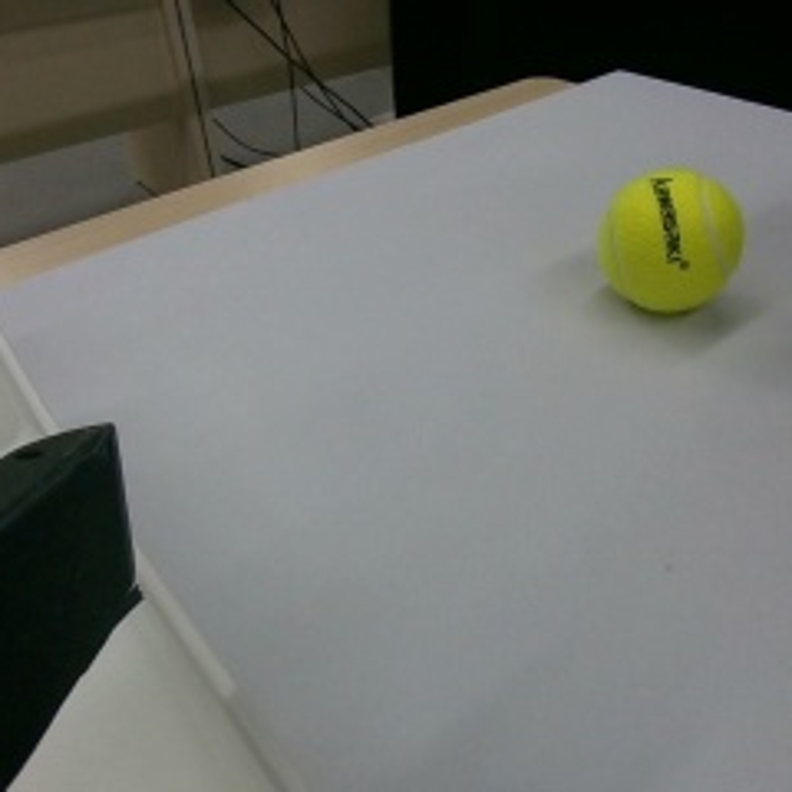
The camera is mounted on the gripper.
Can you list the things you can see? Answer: I can see a yellow-green tennis ball, a pale sheet-like surface on a table with a light wooden edge, some dark cables in the background, and dark and white parts at the lower left that may be my gripper.
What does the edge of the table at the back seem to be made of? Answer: Light-coloured wood
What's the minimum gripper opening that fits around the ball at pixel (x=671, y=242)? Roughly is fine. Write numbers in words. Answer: sixty-five millimetres
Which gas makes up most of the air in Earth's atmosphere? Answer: Nitrogen
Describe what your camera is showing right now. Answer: A bright yellow-green tennis ball sits toward the upper right of a mostly empty, pale tabletop, with dark cables behind the table and a dark and white object at the lower left edge.
